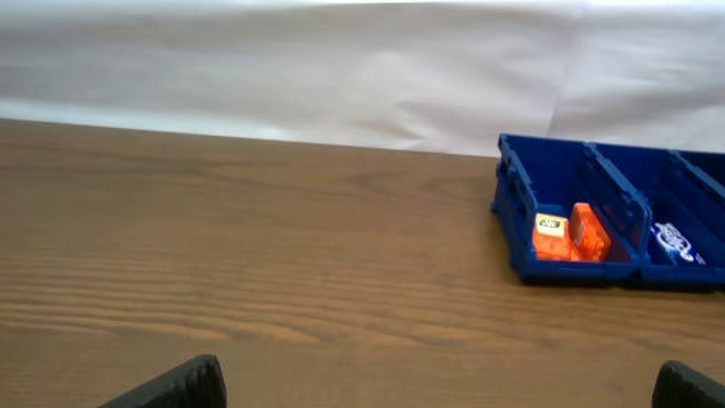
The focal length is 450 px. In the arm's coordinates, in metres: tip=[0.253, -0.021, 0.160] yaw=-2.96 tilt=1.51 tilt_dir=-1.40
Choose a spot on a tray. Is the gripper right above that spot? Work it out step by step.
Tray: pixel (685, 279)
Going straight down, the gripper lands: below the image
Offset right in the image ≈ 0.227 m
Offset up in the image ≈ 0.259 m
Image right, in the arm's axes = (cos(yaw), sin(yaw)) = (cos(-2.96), sin(-2.96)) = (-0.984, -0.181)
Image up, in the arm's axes = (-sin(yaw), cos(yaw)) = (0.181, -0.984)
Move = offset right × image right + offset up × image up = 0.227 × (-0.984, -0.181) + 0.259 × (0.181, -0.984) = (-0.176, -0.296) m
New position = tip + move = (0.253, -0.021) + (-0.176, -0.296) = (0.077, -0.317) m
Distance to move = √((-0.176)² + (-0.296)²) = 0.344 m
Lined up (within 0.02 m)? 0.344 ≥ 0.02, so no
